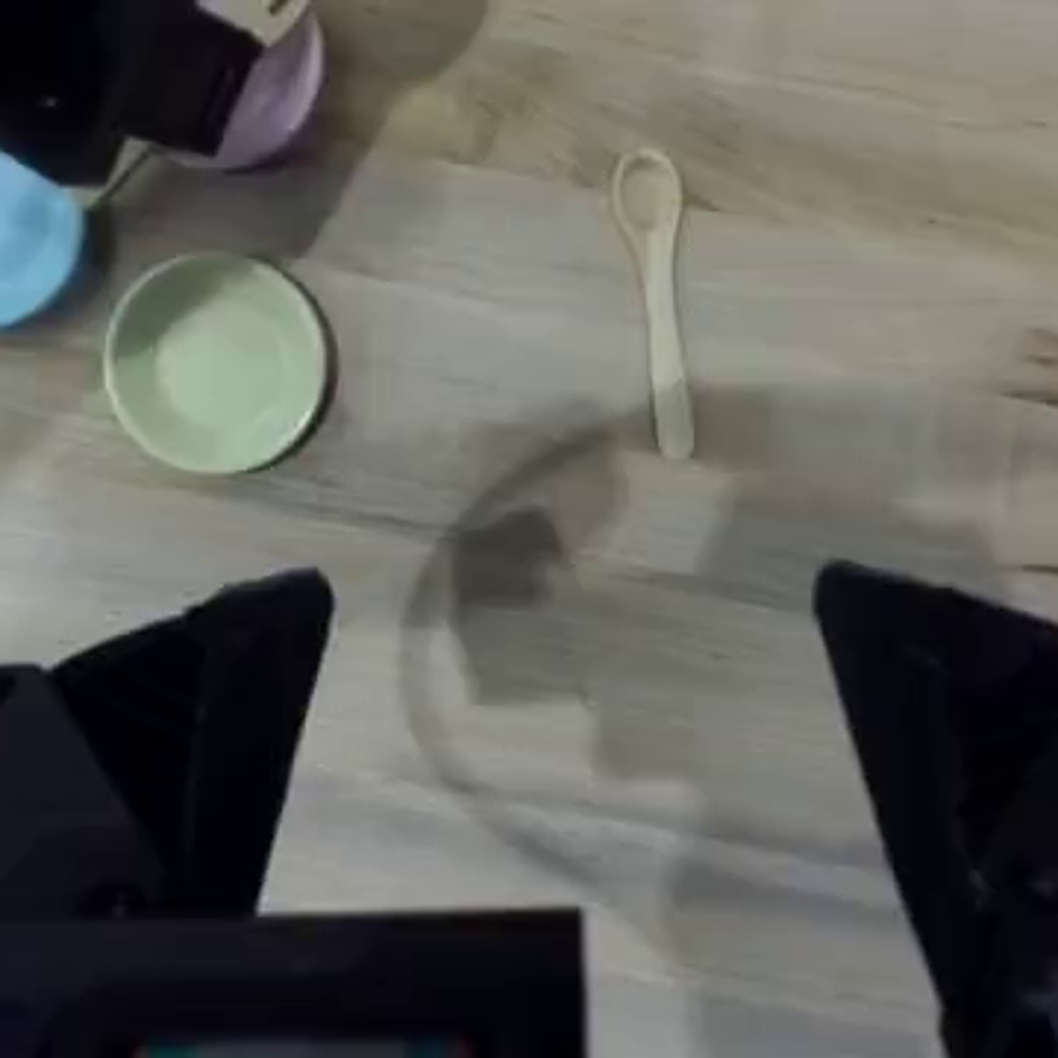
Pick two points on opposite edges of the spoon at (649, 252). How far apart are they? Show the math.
Real size: about 10.3 cm
Endpoints: (645, 148), (657, 436)
Size in the image = sqrt((657 - 645)^2 + (436 - 148)^2) = 288 px
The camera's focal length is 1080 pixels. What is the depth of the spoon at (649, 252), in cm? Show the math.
Distance = focal length * real size / size in the image = 1080 * 10.3 / 288 = 38.6 cm
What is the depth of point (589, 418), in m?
0.391
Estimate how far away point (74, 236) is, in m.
0.380
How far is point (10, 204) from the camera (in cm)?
38.8
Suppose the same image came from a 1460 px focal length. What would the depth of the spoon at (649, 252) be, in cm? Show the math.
Distance = focal length * real size / size in the image = 1460 * 10.3 / 288 = 52.2 cm
